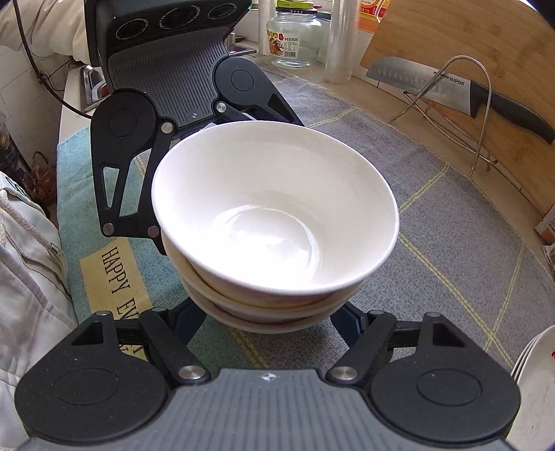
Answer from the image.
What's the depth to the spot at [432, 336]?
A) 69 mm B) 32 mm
A)
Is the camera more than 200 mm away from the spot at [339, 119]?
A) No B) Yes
B)
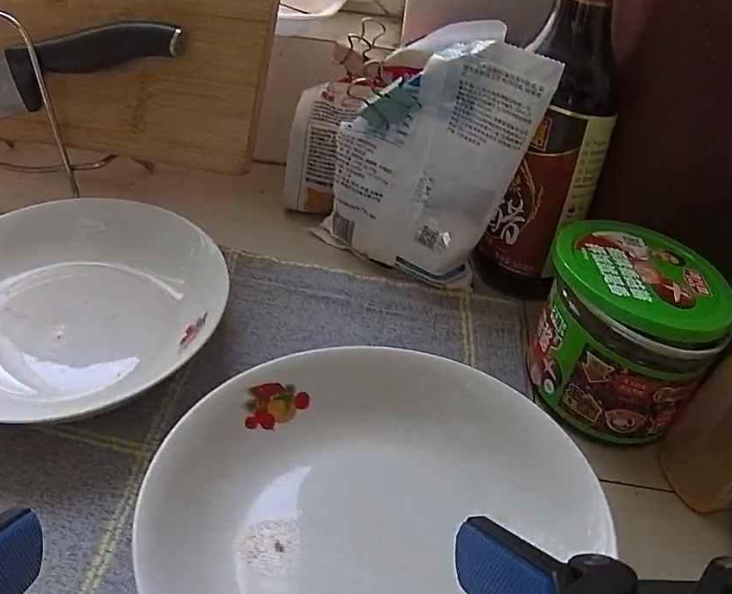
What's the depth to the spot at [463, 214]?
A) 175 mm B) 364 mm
B)
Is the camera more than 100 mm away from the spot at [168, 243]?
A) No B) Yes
B)
